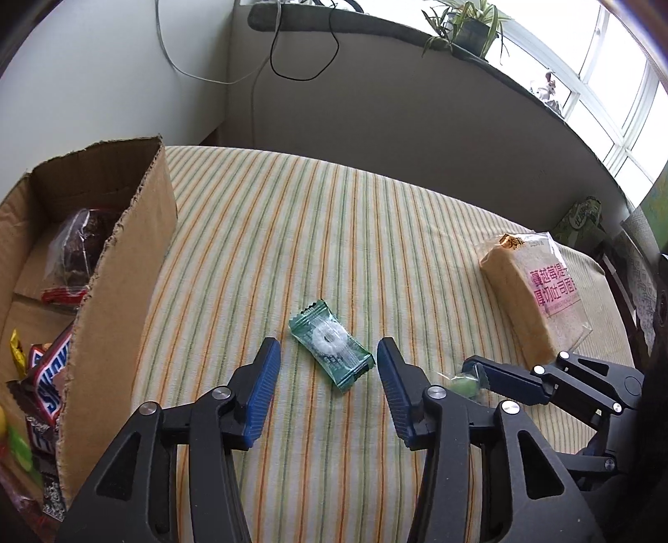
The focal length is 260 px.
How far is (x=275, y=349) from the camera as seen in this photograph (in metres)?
0.110

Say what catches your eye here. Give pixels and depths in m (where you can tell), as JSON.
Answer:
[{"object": "dark green wrapped candy", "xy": [330, 344], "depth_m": 0.123}, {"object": "potted plant", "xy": [472, 24]}, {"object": "striped cloth", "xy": [334, 233], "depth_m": 0.173}, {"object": "grey window ledge", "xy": [417, 37]}, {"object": "cardboard box", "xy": [121, 267], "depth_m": 0.075}, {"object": "chair", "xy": [630, 257]}]

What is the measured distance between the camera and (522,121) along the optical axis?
1.407 ft

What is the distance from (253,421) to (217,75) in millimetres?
599

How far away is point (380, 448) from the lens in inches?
3.92

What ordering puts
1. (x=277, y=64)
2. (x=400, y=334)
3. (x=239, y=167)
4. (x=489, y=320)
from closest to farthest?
(x=400, y=334), (x=489, y=320), (x=239, y=167), (x=277, y=64)

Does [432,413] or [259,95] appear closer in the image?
[432,413]

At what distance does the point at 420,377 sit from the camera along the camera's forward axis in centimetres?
8.6

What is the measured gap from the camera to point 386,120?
19.70 inches

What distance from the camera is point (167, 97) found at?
0.270 metres

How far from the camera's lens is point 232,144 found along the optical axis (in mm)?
565

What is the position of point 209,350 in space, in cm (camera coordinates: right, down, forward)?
(-6.1, 3.8, 11.1)

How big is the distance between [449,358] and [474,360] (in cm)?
1.7

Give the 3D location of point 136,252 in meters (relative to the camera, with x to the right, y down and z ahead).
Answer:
(-0.087, -0.009, 0.089)

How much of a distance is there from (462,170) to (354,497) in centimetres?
69.0

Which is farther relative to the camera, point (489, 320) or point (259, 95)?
point (259, 95)

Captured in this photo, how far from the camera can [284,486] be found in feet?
0.262

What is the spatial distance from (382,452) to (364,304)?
82 mm
